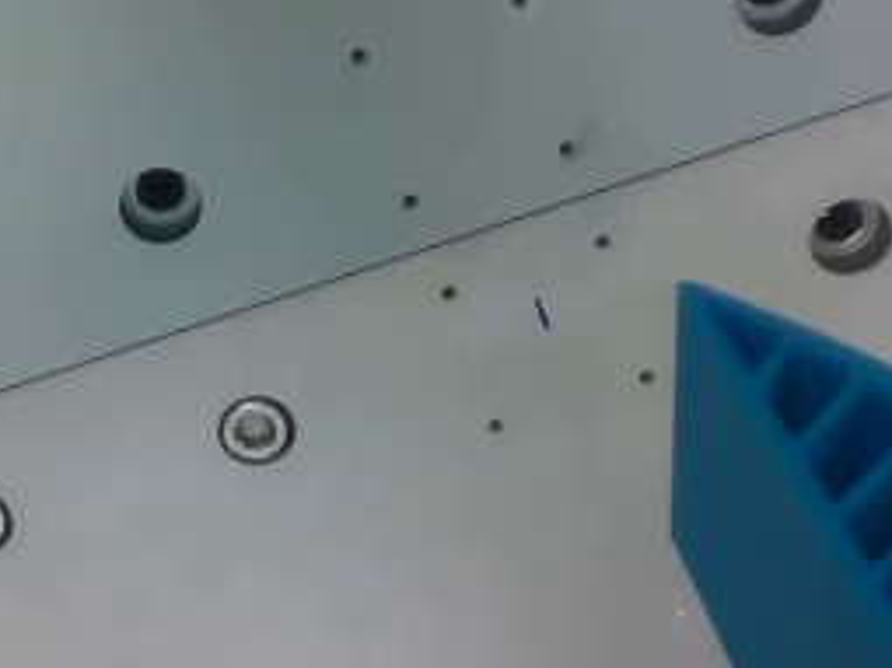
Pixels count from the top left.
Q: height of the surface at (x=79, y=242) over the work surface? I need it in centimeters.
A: Around 0.0 cm.
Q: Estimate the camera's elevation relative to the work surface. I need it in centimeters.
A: Around 43.0 cm.
